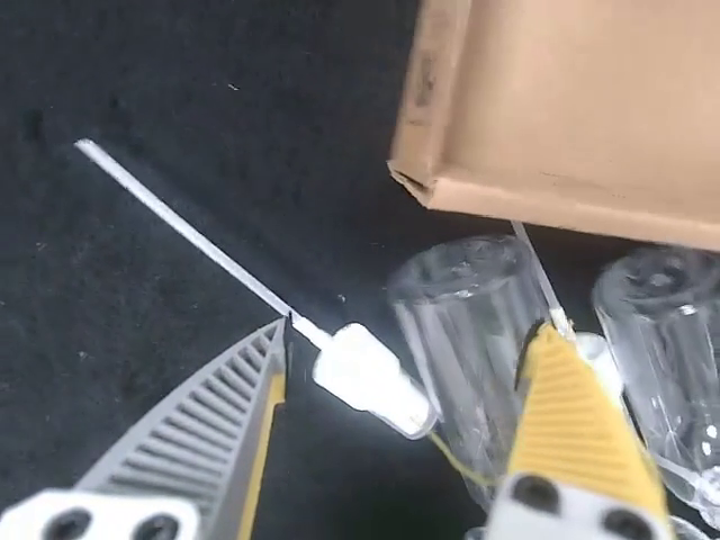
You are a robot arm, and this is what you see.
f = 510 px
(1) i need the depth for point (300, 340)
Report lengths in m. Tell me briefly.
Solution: Approximately 0.176 meters.
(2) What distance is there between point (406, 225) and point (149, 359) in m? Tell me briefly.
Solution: 0.097 meters or so.
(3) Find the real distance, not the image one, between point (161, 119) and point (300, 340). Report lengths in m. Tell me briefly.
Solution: Best guess: 0.083 meters.
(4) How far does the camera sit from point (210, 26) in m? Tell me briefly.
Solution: Estimated at 0.149 meters.
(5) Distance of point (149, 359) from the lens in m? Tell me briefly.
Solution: I'd estimate 0.173 meters.
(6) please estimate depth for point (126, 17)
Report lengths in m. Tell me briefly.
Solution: Roughly 0.146 meters.
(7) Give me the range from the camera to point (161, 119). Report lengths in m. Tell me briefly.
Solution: Maybe 0.154 meters.
